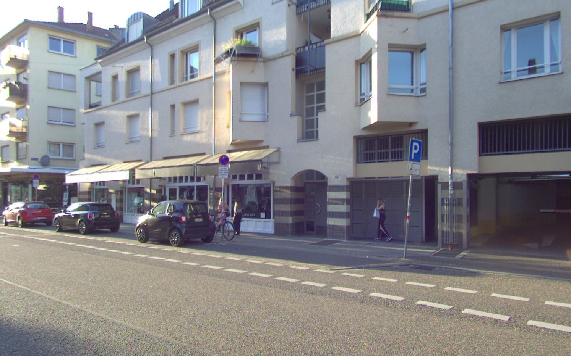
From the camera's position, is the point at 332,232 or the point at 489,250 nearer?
the point at 489,250

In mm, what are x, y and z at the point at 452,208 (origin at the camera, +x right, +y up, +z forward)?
(5094, -915, 11985)

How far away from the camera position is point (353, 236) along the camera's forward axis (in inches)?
609

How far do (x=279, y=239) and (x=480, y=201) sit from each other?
8106 millimetres

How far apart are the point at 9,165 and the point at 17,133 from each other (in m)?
4.72

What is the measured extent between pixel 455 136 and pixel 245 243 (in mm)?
7734

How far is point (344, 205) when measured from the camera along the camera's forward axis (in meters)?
14.3

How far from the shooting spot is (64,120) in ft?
110

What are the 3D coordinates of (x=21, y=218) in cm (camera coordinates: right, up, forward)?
(-1463, -219, 2022)

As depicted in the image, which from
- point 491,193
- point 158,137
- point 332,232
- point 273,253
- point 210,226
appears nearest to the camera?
point 273,253

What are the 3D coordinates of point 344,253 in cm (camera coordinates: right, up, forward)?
(172, -219, 1135)

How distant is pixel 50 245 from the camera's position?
12.1 m

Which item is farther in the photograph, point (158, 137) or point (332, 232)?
point (158, 137)

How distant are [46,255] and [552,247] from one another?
1501cm

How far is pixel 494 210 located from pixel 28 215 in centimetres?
2306

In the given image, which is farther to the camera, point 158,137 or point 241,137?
point 158,137

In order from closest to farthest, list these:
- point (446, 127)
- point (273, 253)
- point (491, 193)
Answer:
point (273, 253) < point (446, 127) < point (491, 193)

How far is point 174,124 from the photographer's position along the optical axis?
67.2 ft

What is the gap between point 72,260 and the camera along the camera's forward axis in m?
9.09

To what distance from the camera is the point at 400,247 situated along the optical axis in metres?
12.7

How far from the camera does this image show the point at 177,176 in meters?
17.7

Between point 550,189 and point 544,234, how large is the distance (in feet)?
27.6

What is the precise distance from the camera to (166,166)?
59.6 feet
